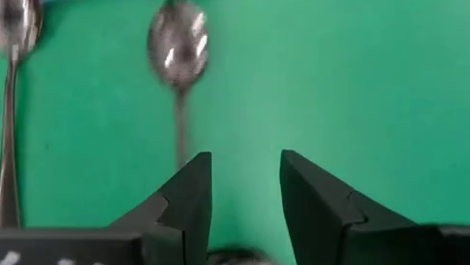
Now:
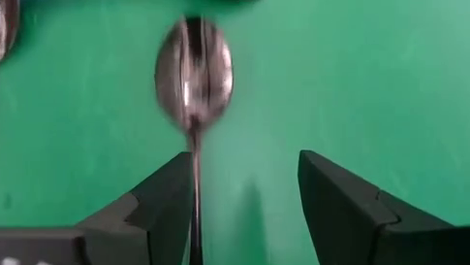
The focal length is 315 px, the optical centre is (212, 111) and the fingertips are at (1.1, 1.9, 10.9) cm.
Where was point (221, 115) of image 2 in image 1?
[199, 76]
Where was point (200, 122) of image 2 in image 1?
[182, 83]
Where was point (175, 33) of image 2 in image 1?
[160, 15]
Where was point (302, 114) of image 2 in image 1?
[267, 76]
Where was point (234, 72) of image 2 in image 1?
[209, 43]
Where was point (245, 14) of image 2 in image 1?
out of view
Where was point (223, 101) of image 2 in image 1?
[200, 66]
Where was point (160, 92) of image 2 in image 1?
[151, 62]
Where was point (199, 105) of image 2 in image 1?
[181, 70]
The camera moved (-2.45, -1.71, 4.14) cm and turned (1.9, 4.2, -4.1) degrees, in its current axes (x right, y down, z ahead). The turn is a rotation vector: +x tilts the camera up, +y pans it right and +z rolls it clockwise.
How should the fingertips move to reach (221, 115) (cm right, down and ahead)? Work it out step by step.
Same point in image 1: (199, 76)
Lens distortion: small
Without the rotation = (199, 76) rotated by (-1.9, -4.2, 4.1) degrees = (178, 85)
Parallax in x = 178 - 221 = -43 px
Pixels from centre = 178 - 212 = -34 px
Depth = (focal length * move right - pixels from centre * move ahead) / parallax = (315 * (-2.45) - (-34) * 4.14) / (-43) = (-771.75 - (-140.76)) / (-43) = -630.99 / (-43) = 14.7 cm
Right of the camera = (x - centre x) * depth / focal length = (221 - 212) * 14.7 / 315 = 0.4 cm
Down from the camera = (y - centre y) * depth / focal length = (115 - 111) * 14.7 / 315 = 0.2 cm
From the fingertips = (right, down, depth) - fingertips = (0.4, 0.2, 14.7) - (1.1, 1.9, 10.9) = (-0.7, -1.7, 3.8) cm
If I closed now, would that point be between the fingertips? no
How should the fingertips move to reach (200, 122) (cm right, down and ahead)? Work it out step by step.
Same point in image 1: (182, 83)
Lens distortion: small
Without the rotation = (182, 83) rotated by (-1.9, -4.2, 4.1) degrees = (160, 90)
Parallax in x = 160 - 200 = -40 px
Pixels from centre = 160 - 212 = -52 px
Depth = (focal length * move right - pixels from centre * move ahead) / parallax = (315 * (-2.45) - (-52) * 4.14) / (-40) = (-771.75 - (-215.28)) / (-40) = -556.47 / (-40) = 13.9 cm
Right of the camera = (x - centre x) * depth / focal length = (200 - 212) * 13.9 / 315 = -0.5 cm
Down from the camera = (y - centre y) * depth / focal length = (122 - 111) * 13.9 / 315 = 0.5 cm
From the fingertips = (right, down, depth) - fingertips = (-0.5, 0.5, 13.9) - (1.1, 1.9, 10.9) = (-1.6, -1.4, 3.0) cm
If I closed now, would that point be between the fingertips? no
